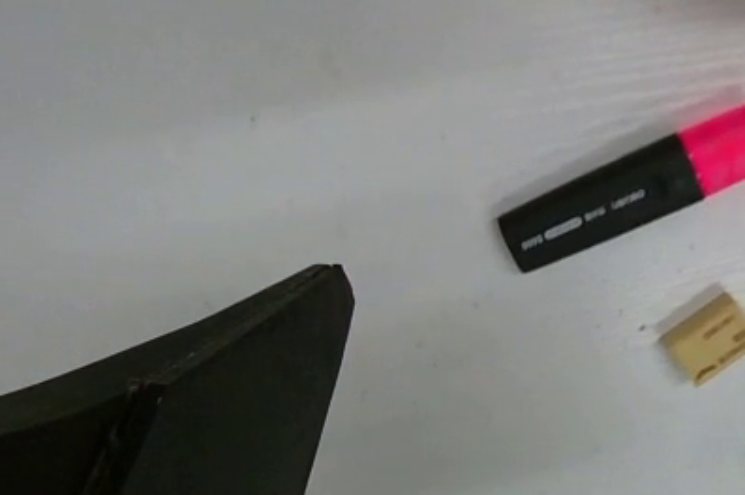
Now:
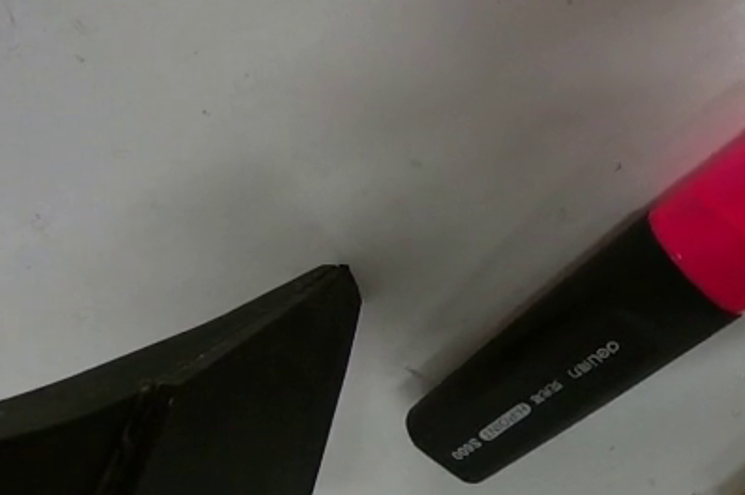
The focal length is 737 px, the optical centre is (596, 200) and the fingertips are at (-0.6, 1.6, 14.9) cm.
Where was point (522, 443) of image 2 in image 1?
[566, 249]
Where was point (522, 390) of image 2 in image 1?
[580, 209]
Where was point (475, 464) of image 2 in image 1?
[532, 257]
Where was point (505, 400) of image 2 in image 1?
[568, 213]
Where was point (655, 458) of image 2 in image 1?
[627, 294]
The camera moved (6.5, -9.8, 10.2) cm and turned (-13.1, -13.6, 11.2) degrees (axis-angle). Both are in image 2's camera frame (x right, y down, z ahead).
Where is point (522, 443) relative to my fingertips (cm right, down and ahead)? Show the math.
Match in image 1: (566, 249)
Lens distortion: small
Corrected for the turn = (566, 249) rotated by (13.1, 13.6, -11.2) degrees = (737, 66)
Parallax in y = 66 - 443 = -377 px
Pixels from centre = 66 - 200 = -134 px
Depth = (focal length * move down - pixels from centre * move ahead) / parallax = (737 * (-9.8) - (-134) * 10.2) / (-377) = (-7222.6 - (-1366.8)) / (-377) = -5855.8 / (-377) = 15.5 cm
Right of the camera = (x - centre x) * depth / focal length = (522 - 596) * 15.5 / 737 = -1.6 cm
Down from the camera = (y - centre y) * depth / focal length = (443 - 200) * 15.5 / 737 = 5.1 cm
Offset = (right, down, depth) - fingertips = (-1.6, 5.1, 15.5) - (-0.6, 1.6, 14.9) = (-1.0, 3.5, 0.6) cm
Between the fingers? no
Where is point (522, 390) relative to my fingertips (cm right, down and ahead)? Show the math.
Match in image 1: (580, 209)
Lens distortion: small
Corrected for the turn = (580, 209) rotated by (13.1, 13.6, -11.2) degrees = (744, 22)
Parallax in y = 22 - 390 = -368 px
Pixels from centre = 22 - 200 = -178 px
Depth = (focal length * move down - pixels from centre * move ahead) / parallax = (737 * (-9.8) - (-178) * 10.2) / (-368) = (-7222.6 - (-1815.6)) / (-368) = -5407 / (-368) = 14.7 cm
Right of the camera = (x - centre x) * depth / focal length = (522 - 596) * 14.7 / 737 = -1.5 cm
Down from the camera = (y - centre y) * depth / focal length = (390 - 200) * 14.7 / 737 = 3.8 cm
Offset = (right, down, depth) - fingertips = (-1.5, 3.8, 14.7) - (-0.6, 1.6, 14.9) = (-0.9, 2.2, -0.2) cm
Between the fingers? maybe
